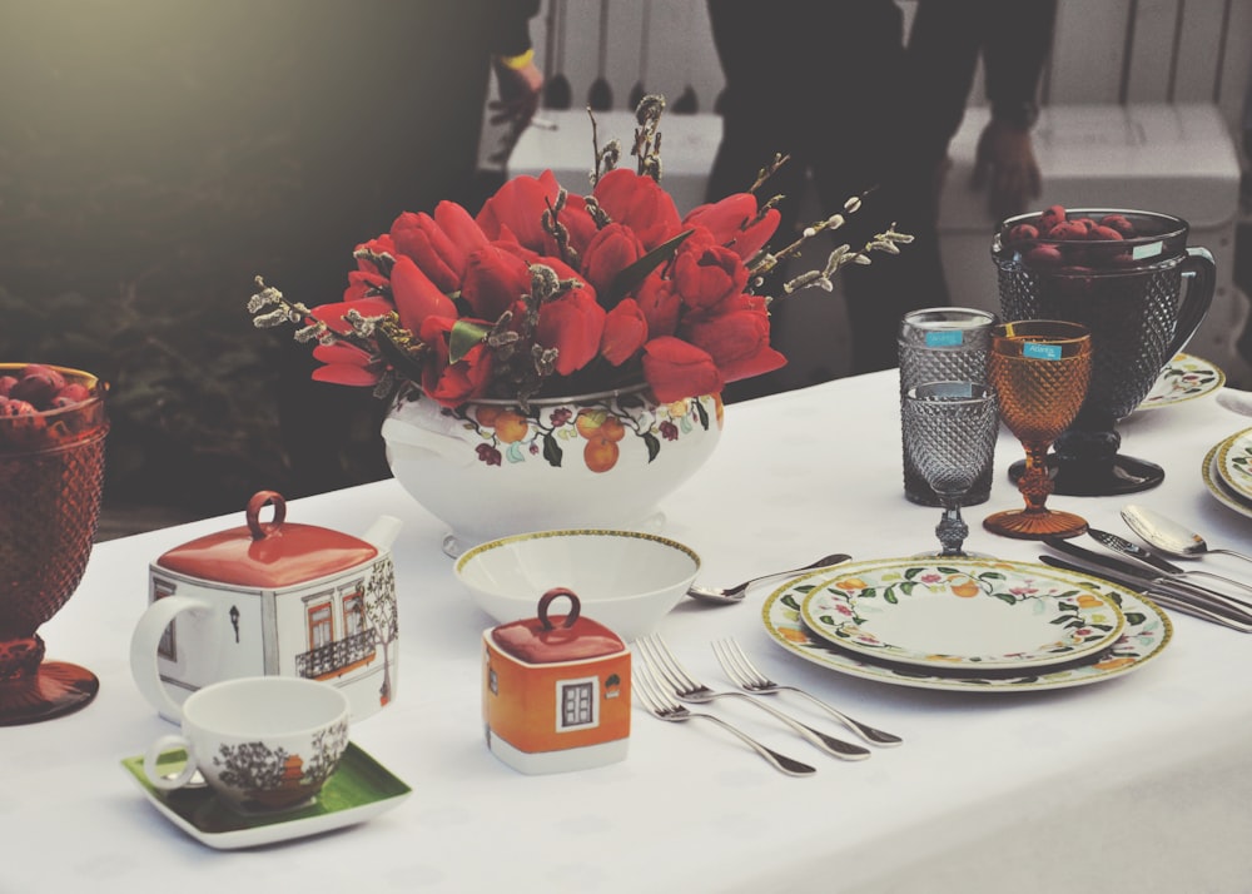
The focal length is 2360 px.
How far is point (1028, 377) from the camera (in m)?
1.83
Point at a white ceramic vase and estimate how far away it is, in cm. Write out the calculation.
Pixel: (547, 460)
Edges: (392, 470), (715, 445)
Size in pixels = sqrt((715 - 392)^2 + (470 - 445)^2) = 324 px
Actual size: about 23.8 cm
Depth = focal length * actual size / size in pixels = 2360 * 23.8 / 324 = 173.4 cm
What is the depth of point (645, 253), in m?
1.76
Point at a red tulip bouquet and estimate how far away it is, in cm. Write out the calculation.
Pixel: (564, 292)
Edges: (258, 322), (909, 237)
Size in pixels = sqrt((909 - 258)^2 + (322 - 237)^2) = 657 px
Actual size: about 48.1 cm
Depth = focal length * actual size / size in pixels = 2360 * 48.1 / 657 = 172.8 cm
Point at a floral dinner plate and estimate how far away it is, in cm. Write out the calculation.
Pixel: (1088, 671)
Edges: (769, 634), (1167, 641)
Size in pixels = sqrt((1167 - 769)^2 + (641 - 634)^2) = 398 px
Actual size: about 26.3 cm
Depth = focal length * actual size / size in pixels = 2360 * 26.3 / 398 = 155.9 cm
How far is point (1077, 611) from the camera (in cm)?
161.0
